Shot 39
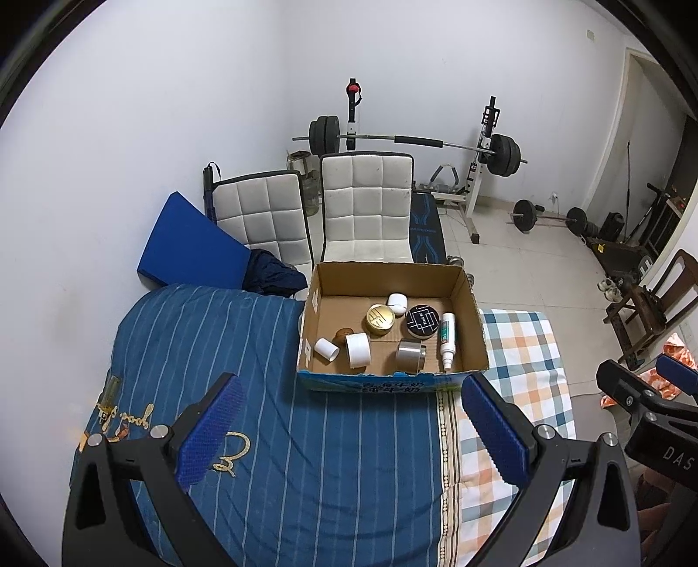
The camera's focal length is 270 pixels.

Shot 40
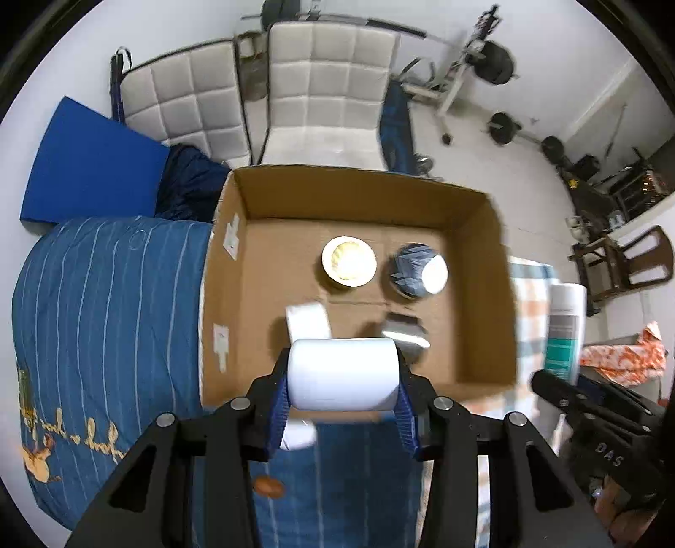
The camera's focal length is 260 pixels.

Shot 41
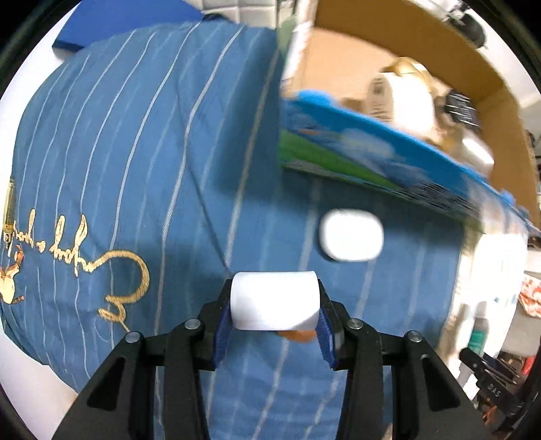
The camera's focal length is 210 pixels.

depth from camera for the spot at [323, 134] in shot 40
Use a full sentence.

The camera sees the spot at [323, 134] in shot 40 at a depth of 800 mm.

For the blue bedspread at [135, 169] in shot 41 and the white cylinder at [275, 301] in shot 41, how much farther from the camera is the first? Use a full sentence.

Taking the white cylinder at [275, 301] in shot 41 as the reference, the blue bedspread at [135, 169] in shot 41 is farther away by 82 mm.

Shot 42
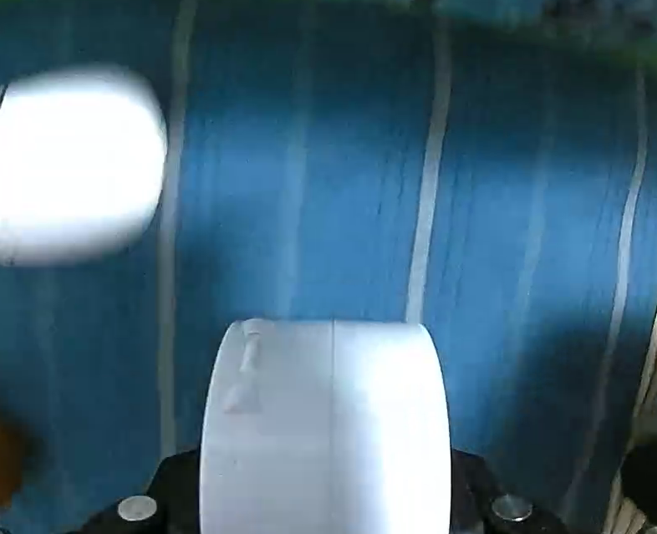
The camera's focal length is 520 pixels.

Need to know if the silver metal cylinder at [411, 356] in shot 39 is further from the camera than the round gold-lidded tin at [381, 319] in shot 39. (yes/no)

No

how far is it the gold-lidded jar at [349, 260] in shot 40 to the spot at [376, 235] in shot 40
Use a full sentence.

A string stretched from the gold-lidded jar at [349, 260] in shot 40 to the spot at [376, 235] in shot 40 would measure 71 mm.

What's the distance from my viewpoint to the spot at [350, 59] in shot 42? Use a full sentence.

The estimated depth of the spot at [350, 59] in shot 42 from the camera is 118 mm.

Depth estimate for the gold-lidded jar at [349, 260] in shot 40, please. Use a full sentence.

Measured from the camera, the gold-lidded jar at [349, 260] in shot 40 is 321 mm away.

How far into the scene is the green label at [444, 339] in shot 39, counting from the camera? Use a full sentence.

Seen from the camera, the green label at [444, 339] in shot 39 lies at a depth of 529 mm.

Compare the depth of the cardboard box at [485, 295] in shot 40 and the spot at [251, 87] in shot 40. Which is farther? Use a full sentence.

Given the cardboard box at [485, 295] in shot 40 and the spot at [251, 87] in shot 40, the farther one from the lens is the spot at [251, 87] in shot 40.

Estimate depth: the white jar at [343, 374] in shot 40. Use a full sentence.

The distance from the camera to the white jar at [343, 374] in shot 40 is 92 mm.

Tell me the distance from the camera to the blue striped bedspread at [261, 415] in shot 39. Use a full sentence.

The camera sees the blue striped bedspread at [261, 415] in shot 39 at a depth of 465 mm.

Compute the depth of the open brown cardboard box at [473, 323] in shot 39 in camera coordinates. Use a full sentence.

The open brown cardboard box at [473, 323] in shot 39 is at a depth of 489 mm.

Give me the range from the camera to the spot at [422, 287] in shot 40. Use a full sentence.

The spot at [422, 287] in shot 40 appears at a camera distance of 321 mm.

